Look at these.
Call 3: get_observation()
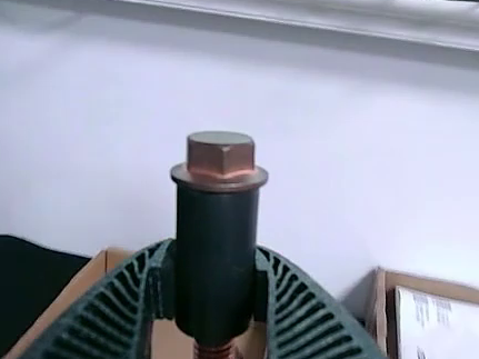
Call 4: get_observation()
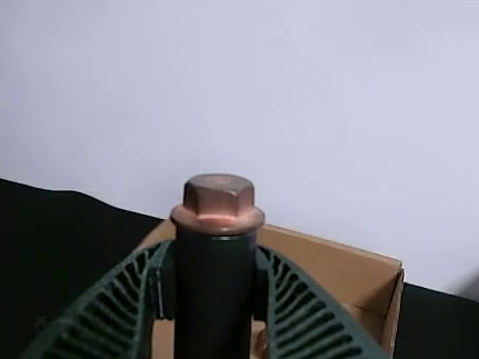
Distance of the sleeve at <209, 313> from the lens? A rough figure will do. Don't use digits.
Five inches.
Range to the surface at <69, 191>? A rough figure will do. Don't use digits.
Seventeen inches.
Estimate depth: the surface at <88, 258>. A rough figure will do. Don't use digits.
Fourteen inches.
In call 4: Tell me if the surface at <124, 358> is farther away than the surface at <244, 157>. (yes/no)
No.
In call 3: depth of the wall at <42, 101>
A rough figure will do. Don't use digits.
Seventeen inches.
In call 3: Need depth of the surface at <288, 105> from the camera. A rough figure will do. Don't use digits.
Fifteen inches.
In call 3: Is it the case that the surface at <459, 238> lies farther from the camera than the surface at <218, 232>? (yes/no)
Yes.
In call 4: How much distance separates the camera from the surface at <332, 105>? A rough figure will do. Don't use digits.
Thirteen inches.
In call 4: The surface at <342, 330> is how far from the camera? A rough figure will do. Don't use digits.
Four inches.
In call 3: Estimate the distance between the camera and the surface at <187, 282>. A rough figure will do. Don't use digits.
Five inches.
